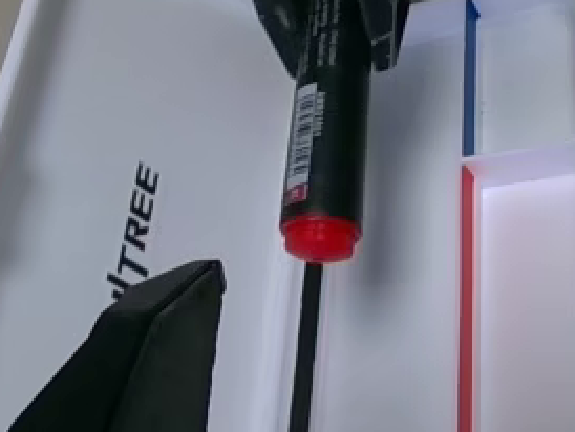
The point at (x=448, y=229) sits 9.1 in from the camera.
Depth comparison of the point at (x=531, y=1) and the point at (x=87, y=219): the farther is the point at (x=531, y=1).
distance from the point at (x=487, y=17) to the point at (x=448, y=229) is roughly 3.0 in
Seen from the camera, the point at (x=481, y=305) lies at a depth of 8.5 in.
